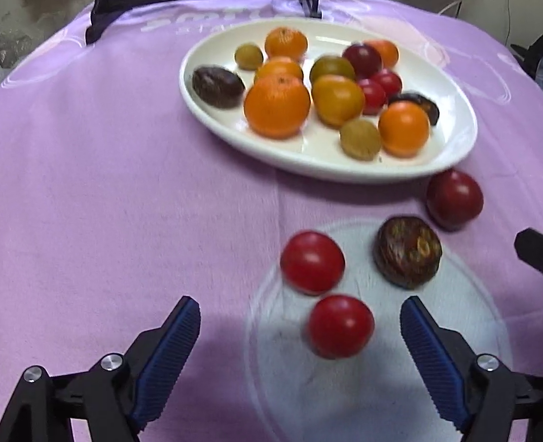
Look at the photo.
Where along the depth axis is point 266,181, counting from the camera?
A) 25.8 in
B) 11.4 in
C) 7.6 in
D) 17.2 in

C

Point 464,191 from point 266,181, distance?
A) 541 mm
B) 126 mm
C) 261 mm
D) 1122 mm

B

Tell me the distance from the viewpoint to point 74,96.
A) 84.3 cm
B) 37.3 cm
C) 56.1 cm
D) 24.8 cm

D

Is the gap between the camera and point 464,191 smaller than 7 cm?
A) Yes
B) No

B

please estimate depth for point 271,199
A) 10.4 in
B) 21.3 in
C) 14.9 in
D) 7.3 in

D

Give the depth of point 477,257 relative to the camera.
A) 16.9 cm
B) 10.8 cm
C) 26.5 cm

A

